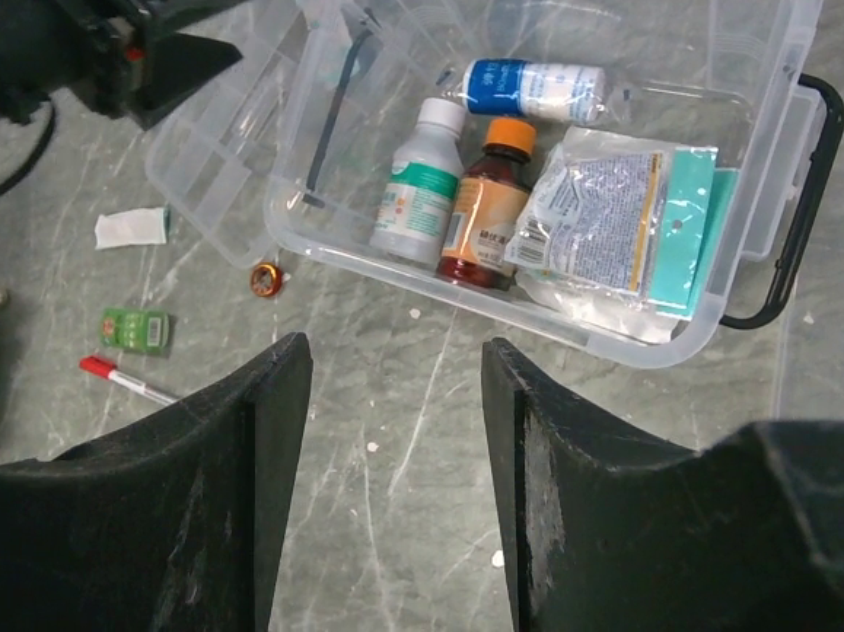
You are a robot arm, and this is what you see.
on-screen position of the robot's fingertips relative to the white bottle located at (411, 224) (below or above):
Below.
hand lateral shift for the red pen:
28 centimeters left.
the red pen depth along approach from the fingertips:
17 centimeters.
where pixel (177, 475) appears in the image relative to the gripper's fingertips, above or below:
Below.
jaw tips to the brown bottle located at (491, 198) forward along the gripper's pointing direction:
16 centimeters.
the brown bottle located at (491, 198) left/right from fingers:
4 centimeters right.
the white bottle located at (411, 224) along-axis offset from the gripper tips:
16 centimeters.
